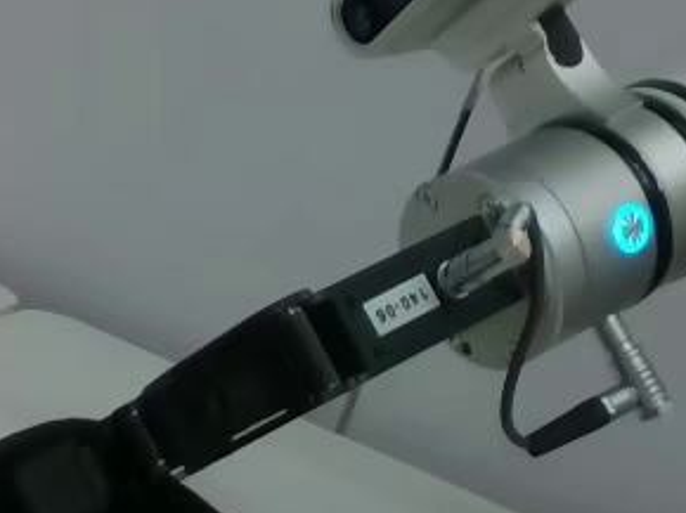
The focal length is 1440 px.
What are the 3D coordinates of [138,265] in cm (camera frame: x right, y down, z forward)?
(-12.5, 0.5, 87.8)

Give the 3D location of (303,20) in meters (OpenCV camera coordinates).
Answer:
(-0.023, -0.136, 0.841)

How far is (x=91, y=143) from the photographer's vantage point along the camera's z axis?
34.38 inches

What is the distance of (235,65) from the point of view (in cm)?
85.1

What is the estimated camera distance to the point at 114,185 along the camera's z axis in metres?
0.874

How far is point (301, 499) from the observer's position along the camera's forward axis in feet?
2.356

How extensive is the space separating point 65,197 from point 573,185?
0.508 meters

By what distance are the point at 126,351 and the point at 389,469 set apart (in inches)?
6.69

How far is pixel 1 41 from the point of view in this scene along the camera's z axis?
0.874 metres

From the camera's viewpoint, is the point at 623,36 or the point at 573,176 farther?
the point at 623,36

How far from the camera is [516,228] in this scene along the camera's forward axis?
41.4cm

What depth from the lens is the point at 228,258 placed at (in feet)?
2.844

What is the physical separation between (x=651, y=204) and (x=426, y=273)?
7.2cm

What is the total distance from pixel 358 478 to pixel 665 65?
0.907ft

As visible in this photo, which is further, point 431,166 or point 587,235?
point 431,166

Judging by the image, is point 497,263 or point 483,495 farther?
point 483,495

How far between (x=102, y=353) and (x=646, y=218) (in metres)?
0.455

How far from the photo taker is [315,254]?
0.857m

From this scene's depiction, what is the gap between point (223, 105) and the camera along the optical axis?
0.855 meters

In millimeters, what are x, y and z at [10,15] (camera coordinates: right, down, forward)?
(-202, -147, 872)

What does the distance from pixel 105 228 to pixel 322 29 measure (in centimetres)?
17.9
